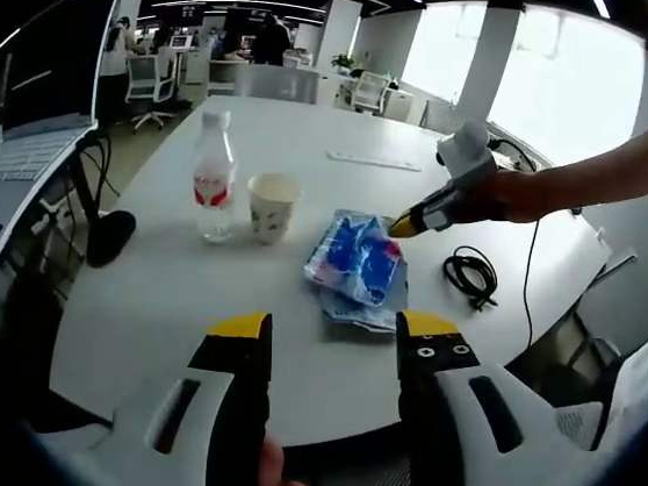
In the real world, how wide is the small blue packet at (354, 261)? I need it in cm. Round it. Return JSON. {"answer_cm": 11}
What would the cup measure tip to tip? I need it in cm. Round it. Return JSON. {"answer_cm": 10}
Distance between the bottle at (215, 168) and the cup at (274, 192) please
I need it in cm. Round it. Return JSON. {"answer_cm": 10}
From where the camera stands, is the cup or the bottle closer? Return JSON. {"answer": "bottle"}
